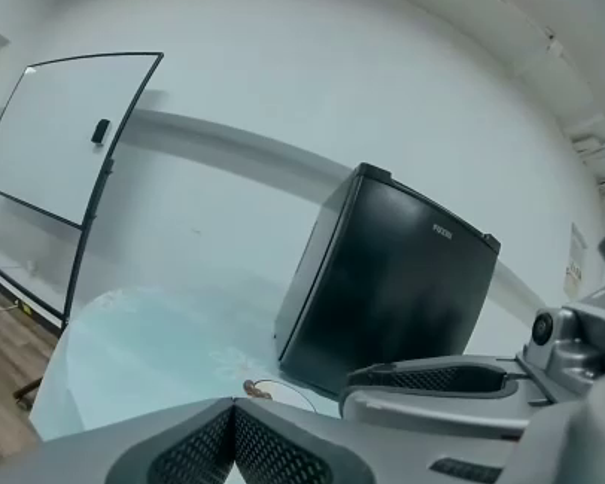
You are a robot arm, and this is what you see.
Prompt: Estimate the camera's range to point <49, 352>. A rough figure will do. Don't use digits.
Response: Six hundred forty-five millimetres.

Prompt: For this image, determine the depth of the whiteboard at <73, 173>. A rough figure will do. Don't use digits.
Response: Six hundred fifty-two millimetres.

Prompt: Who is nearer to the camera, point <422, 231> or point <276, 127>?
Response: Point <422, 231>.

